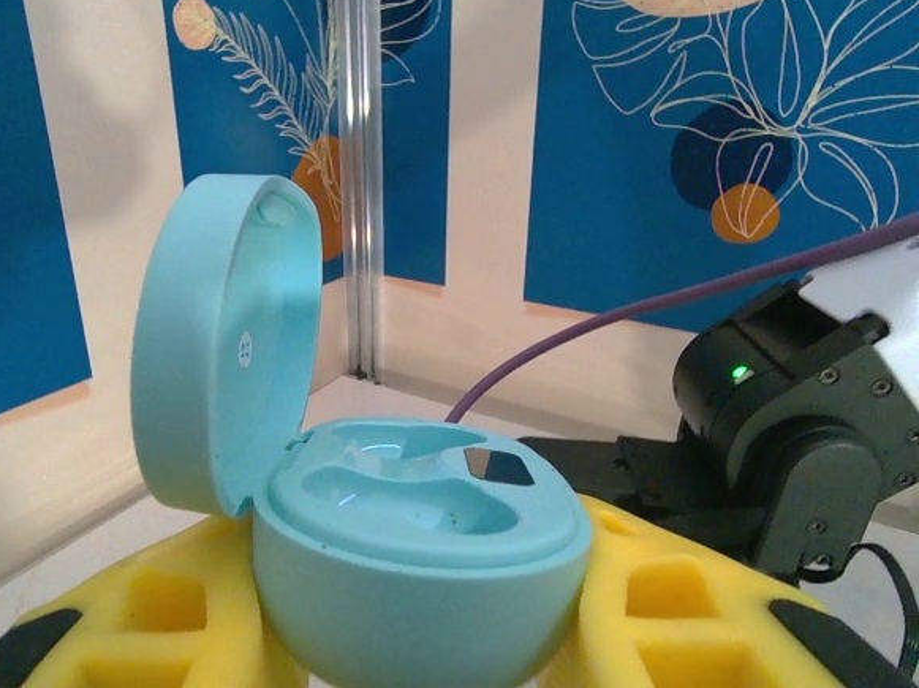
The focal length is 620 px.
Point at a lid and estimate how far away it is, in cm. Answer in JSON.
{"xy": [242, 415], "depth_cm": 8.4}
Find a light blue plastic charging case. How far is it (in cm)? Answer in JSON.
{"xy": [407, 570], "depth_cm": 5.6}
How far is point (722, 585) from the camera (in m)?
0.07
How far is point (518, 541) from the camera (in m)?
0.06
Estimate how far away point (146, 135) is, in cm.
56.9
